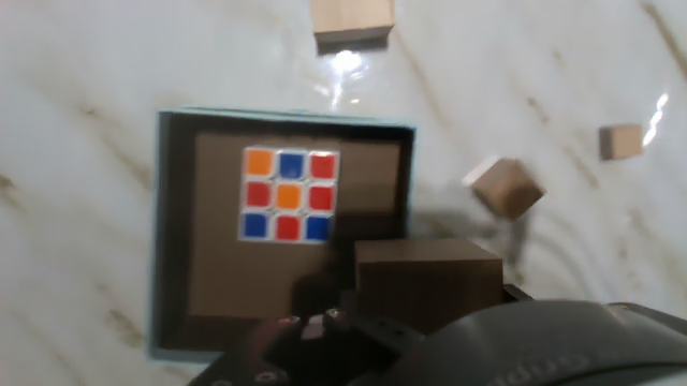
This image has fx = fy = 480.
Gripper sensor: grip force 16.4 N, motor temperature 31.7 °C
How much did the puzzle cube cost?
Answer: I can't tell from the photo how much the puzzle cube cost.
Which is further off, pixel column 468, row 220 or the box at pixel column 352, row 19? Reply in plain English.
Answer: Looks like pixel column 468, row 220.
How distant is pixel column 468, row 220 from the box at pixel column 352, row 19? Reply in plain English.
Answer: Just about 162 millimetres.
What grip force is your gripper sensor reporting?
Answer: The gripper sensor is reporting a grip force of 16.4 N.
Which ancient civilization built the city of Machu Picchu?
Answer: The Inca
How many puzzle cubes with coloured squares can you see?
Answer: I can see one puzzle cube.
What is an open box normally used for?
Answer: It is normally used for holding or storing things.
